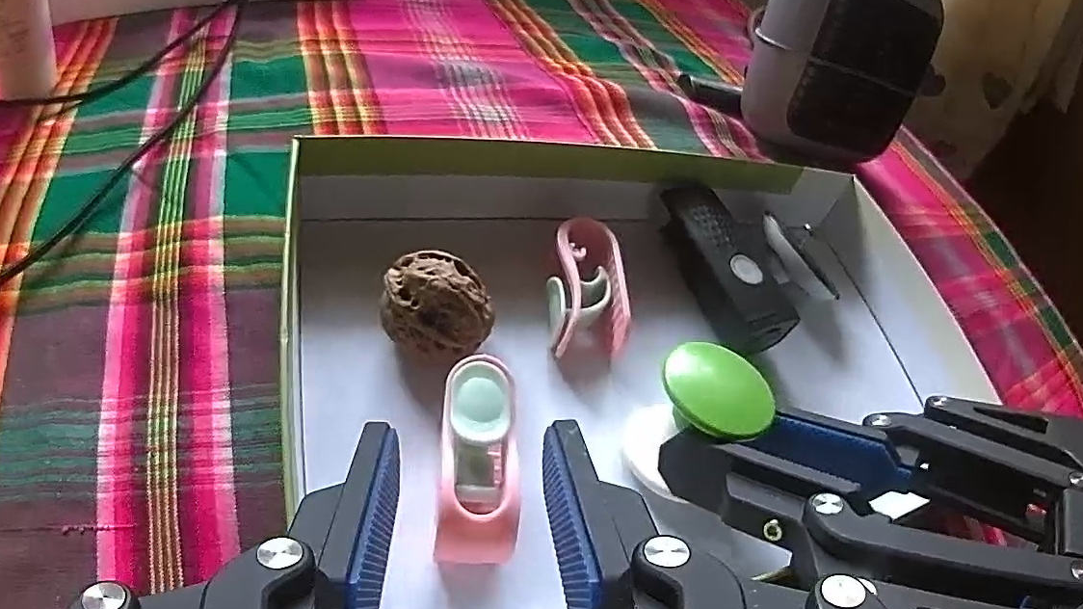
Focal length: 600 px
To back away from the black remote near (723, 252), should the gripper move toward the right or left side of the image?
left
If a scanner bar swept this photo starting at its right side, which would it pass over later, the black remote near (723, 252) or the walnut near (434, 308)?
the walnut
